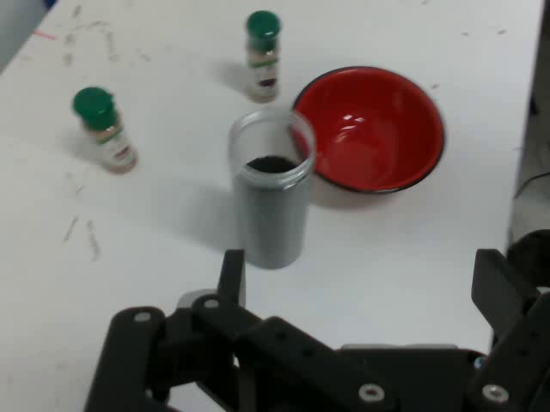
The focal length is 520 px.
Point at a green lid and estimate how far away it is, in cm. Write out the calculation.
Pixel: (92, 102)
Edge pixels: (89, 88), (100, 129)
Size in pixels = √((100 − 89)² + (129 − 88)²) = 42 px
Actual size ≈ 3.8 cm
Distance = focal length × actual size / size in pixels = 520 × 3.8 / 42 = 47.0 cm
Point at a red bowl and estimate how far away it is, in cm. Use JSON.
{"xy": [376, 124], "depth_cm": 57.4}
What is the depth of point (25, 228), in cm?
51.8
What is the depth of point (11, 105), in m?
0.59
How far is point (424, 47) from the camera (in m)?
0.65
